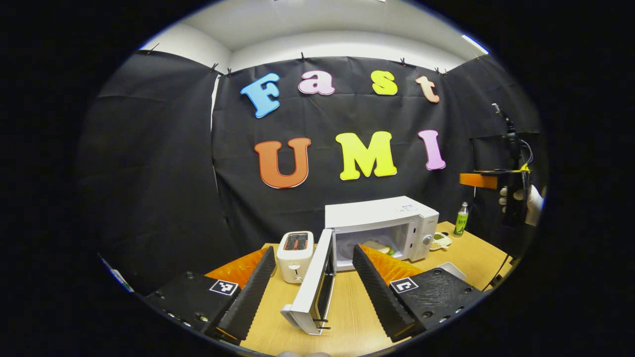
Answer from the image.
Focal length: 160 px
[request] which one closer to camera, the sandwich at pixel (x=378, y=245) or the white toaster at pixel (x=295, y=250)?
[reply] That's the white toaster.
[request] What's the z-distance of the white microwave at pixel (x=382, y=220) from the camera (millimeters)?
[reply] Around 442 millimeters.
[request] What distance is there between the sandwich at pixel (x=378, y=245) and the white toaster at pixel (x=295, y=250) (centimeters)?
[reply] I'd say 31 centimeters.
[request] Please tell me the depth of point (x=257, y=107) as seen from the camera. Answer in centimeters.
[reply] It's about 80 centimeters away.
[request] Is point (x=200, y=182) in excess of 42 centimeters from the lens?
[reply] Yes.
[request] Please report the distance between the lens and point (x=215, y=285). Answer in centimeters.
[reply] The depth is 6 centimeters.
